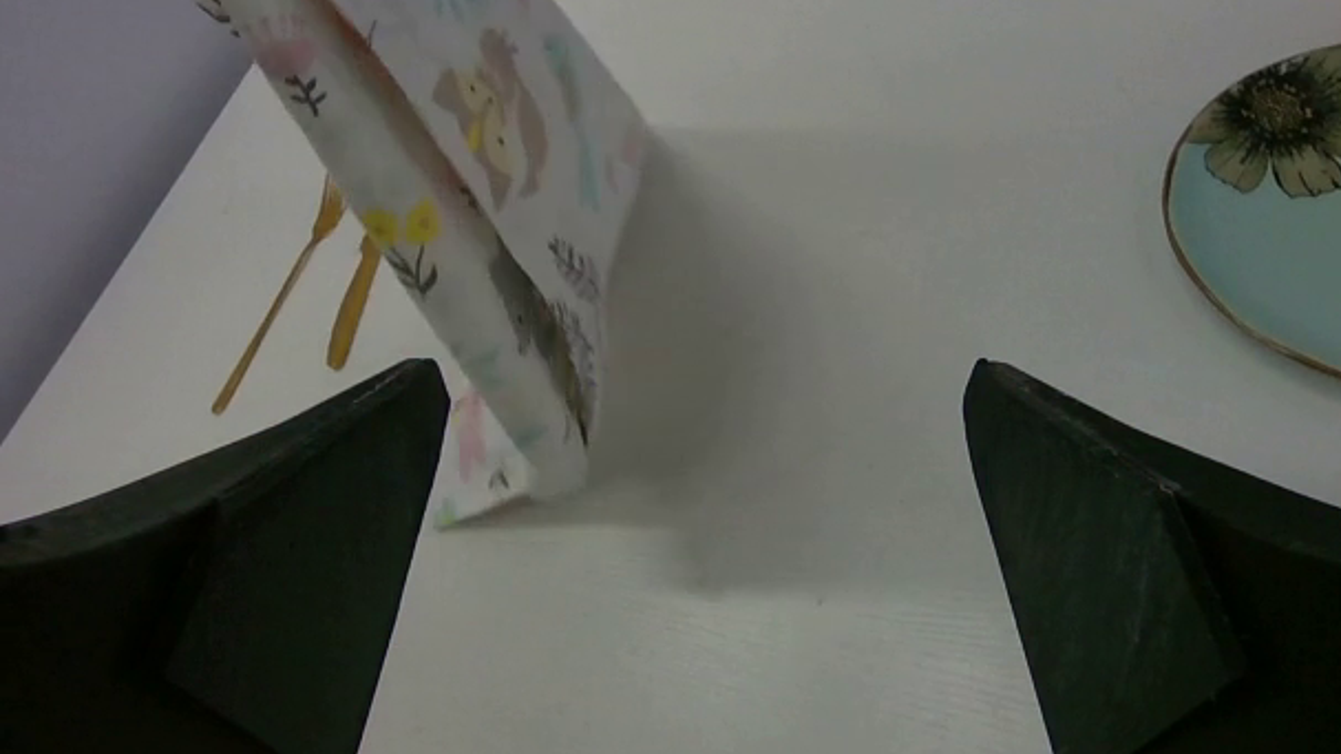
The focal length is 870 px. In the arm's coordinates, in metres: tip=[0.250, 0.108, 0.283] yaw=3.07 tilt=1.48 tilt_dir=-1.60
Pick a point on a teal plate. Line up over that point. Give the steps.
Teal plate: at (1289, 182)
Where the gripper would land: (944, 671)
Offset right in the picture ≈ 0.199 m
Offset up in the picture ≈ 0.208 m
Picture right, in the arm's axes = (cos(yaw), sin(yaw)) = (cos(3.07), sin(3.07)) = (-0.997, 0.072)
Picture up, in the arm's axes = (-sin(yaw), cos(yaw)) = (-0.072, -0.997)
Move = offset right × picture right + offset up × picture up = 0.199 × (-0.997, 0.072) + 0.208 × (-0.072, -0.997) = (-0.213, -0.193) m
Goal = tip + move = (0.250, 0.108) + (-0.213, -0.193) = (0.037, -0.085) m
Length of the move = √((-0.213)² + (-0.193)²) = 0.287 m
Lined up already (within 0.02 m)? 0.287 ≥ 0.02, so no
